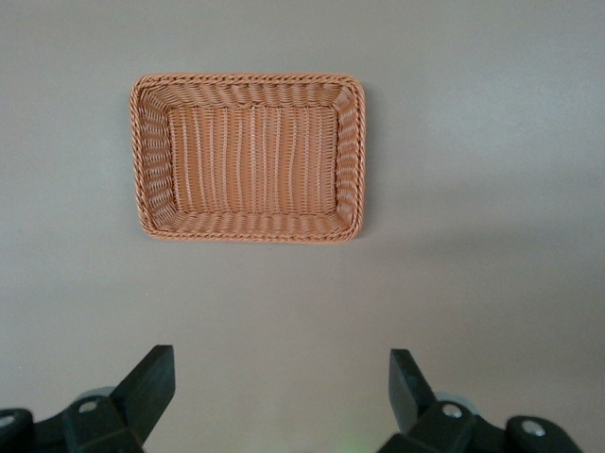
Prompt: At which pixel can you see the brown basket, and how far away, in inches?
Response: 247,79, 20.7 inches

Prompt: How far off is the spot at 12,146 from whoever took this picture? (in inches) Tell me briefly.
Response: About 24.0 inches from the camera.

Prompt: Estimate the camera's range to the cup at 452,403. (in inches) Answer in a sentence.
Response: The camera can't see the cup from here.

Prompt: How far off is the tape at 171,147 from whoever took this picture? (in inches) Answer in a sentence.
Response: I can't see the tape here.

